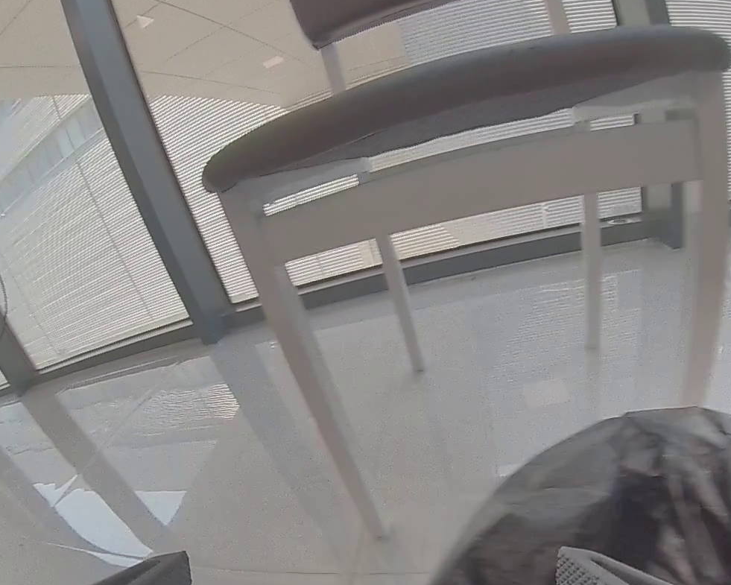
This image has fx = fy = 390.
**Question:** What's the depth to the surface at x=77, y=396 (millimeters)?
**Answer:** 1233 millimeters.

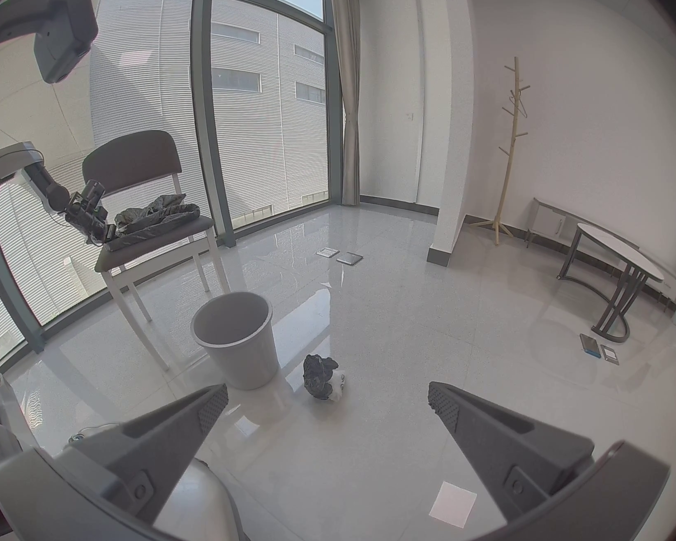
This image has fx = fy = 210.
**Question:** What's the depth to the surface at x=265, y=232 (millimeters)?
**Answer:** 1726 millimeters.

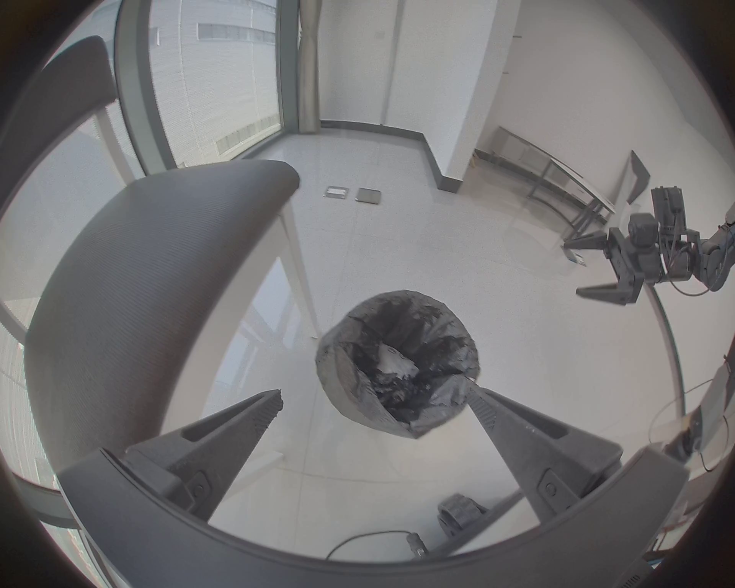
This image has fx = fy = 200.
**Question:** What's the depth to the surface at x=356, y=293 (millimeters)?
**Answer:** 626 millimeters.

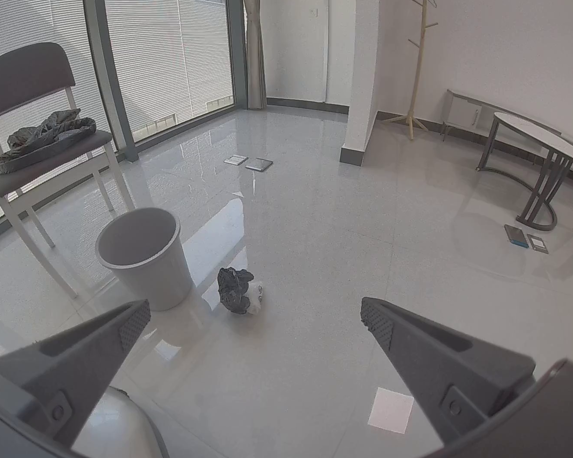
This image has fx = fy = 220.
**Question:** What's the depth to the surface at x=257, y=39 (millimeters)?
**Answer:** 1735 millimeters.

